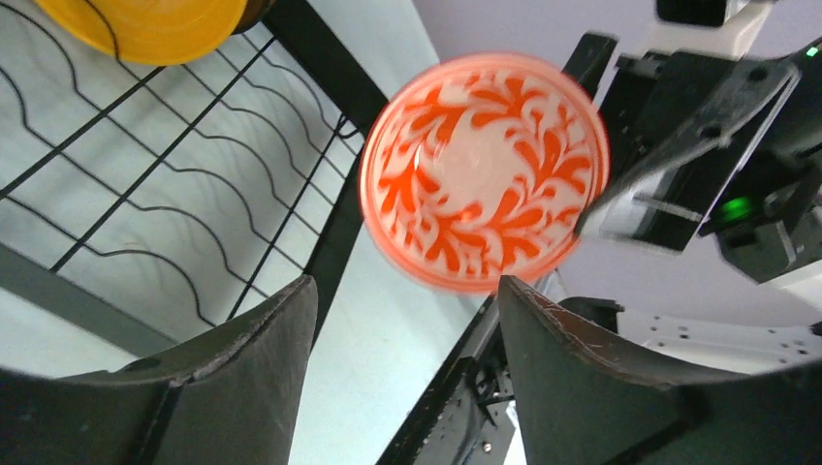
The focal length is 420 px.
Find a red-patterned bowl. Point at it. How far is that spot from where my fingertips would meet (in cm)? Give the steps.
Where the fingertips would meet: at (407, 283), depth ≈ 14.9 cm
Red-patterned bowl: at (484, 170), depth ≈ 20.9 cm
Ahead = object depth - fingertip depth = 20.9 - 14.9 = 6.0 cm
Right of the fingertips ≈ 3.8 cm
Down from the fingertips ≈ -5.0 cm
Total distance = √(ahead² + right² + down²) = √(6.0² + 3.8² + (-5.0)²) = 8.7 cm
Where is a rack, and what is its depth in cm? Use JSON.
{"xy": [178, 171], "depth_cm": 26.5}
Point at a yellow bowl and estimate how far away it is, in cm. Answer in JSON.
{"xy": [170, 31], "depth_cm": 25.9}
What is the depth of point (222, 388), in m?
0.072
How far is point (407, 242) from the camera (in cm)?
20.8
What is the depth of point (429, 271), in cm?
21.0
